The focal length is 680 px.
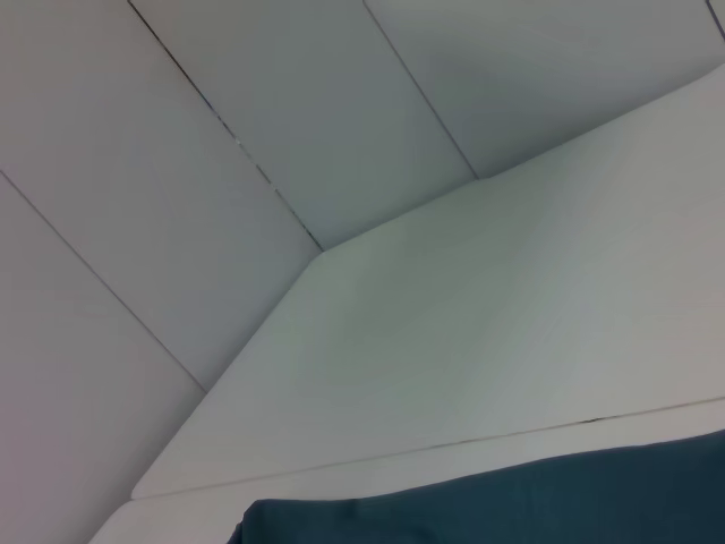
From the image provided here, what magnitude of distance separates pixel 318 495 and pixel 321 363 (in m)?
0.271

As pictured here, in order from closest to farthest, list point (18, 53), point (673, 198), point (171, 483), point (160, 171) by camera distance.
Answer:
point (673, 198)
point (171, 483)
point (18, 53)
point (160, 171)

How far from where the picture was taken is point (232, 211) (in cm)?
122.1

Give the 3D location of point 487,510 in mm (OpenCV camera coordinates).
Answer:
(83, 164, 482)

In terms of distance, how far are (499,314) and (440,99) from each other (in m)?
0.440

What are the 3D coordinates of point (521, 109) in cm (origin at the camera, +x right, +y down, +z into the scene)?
(21.5, -23.4, 97.1)

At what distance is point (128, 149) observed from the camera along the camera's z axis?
1.100m

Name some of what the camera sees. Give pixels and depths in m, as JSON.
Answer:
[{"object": "shirt", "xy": [510, 503], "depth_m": 0.473}]

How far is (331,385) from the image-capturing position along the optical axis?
0.815 meters

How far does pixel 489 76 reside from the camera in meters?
0.960

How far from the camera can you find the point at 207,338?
1.145 meters

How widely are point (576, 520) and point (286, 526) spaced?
0.278m

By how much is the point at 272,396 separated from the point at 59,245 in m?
0.388

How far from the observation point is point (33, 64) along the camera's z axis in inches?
39.93

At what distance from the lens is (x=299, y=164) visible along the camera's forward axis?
122.1cm

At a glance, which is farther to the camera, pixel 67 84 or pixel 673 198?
pixel 67 84

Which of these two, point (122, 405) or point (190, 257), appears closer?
point (122, 405)

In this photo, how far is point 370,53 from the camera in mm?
1020
